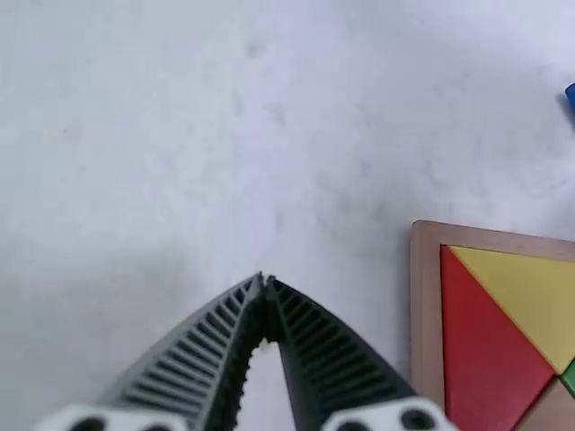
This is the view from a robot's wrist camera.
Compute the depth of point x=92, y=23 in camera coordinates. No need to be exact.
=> 17cm
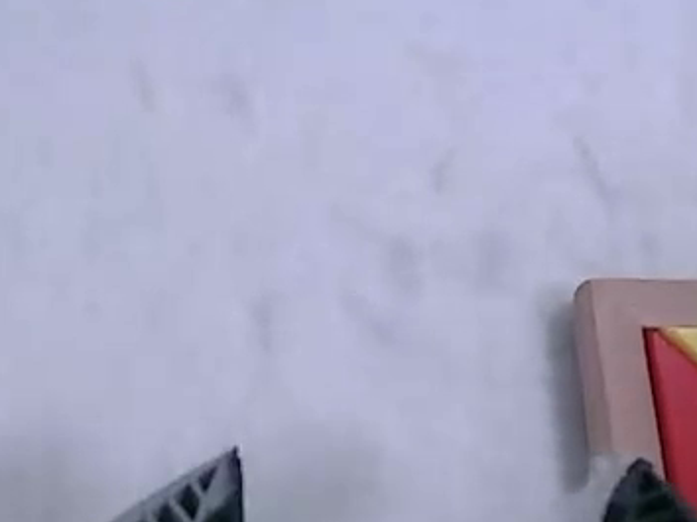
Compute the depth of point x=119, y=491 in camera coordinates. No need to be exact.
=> 14cm
